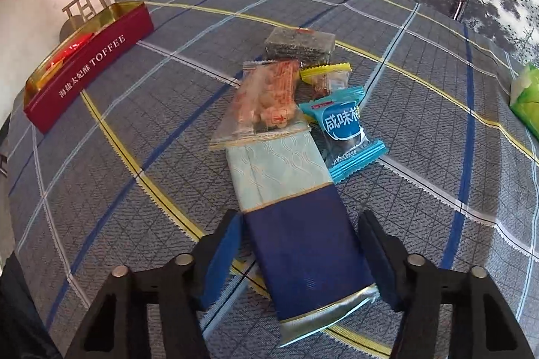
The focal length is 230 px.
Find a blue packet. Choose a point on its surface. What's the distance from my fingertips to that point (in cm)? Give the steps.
Where the fingertips would meet: at (300, 217), depth ≈ 12.9 cm
Blue packet: at (350, 151), depth ≈ 13.7 cm
Forward = object depth - fingertip depth = 13.7 - 12.9 = 0.8 cm
Right of the fingertips ≈ 3.0 cm
Down from the fingertips ≈ -3.8 cm
Distance = √(forward² + right² + down²) = √(0.8² + 3.0² + (-3.8)²) = 4.9 cm
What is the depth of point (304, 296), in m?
0.09
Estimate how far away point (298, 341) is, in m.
0.09
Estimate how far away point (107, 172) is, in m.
0.14
